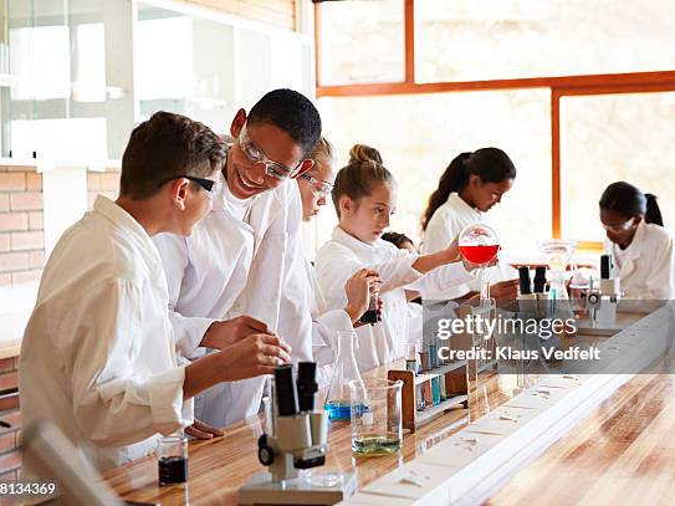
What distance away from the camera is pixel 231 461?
2015 mm

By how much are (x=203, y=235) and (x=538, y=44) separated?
16.6 ft

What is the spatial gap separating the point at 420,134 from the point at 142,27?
2.79 meters

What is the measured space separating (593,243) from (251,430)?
17.5 ft

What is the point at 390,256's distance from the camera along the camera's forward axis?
3989 mm

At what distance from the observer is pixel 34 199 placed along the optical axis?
5.23 metres

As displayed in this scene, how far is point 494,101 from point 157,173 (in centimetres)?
562

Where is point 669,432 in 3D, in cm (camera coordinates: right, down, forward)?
(80, 43, 245)

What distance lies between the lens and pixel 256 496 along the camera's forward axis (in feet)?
5.60

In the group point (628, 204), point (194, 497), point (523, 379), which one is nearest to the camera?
point (194, 497)

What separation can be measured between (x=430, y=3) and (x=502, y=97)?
880 millimetres

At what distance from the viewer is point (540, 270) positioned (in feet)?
11.2

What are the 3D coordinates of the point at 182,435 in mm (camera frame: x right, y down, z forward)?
(-282, 332, 1869)

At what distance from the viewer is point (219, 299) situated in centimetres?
278

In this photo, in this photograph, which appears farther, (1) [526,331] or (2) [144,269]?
(1) [526,331]

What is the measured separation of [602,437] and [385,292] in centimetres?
155

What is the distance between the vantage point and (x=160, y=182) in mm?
2086

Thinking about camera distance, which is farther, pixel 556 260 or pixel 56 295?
pixel 556 260

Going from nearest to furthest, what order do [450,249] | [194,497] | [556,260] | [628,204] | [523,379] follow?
[194,497], [523,379], [450,249], [556,260], [628,204]

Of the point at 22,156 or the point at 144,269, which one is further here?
the point at 22,156

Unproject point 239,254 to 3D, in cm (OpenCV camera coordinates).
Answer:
(-26, 0, 276)

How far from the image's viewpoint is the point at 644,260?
5602mm

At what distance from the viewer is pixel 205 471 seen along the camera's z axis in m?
1.94
